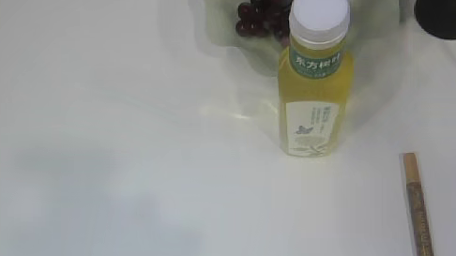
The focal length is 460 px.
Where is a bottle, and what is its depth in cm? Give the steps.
Position in the image: (314, 64)
Opposite edges: (279, 70), (352, 70)
Apparent size = 352 − 279 = 73 px
Physical size ≈ 5.8 cm
Distance = focal length × physical size ÷ apparent size = 460 × 5.8 ÷ 73 = 36.5 cm
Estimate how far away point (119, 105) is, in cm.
53.3
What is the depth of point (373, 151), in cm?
48.6
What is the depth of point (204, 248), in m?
0.469
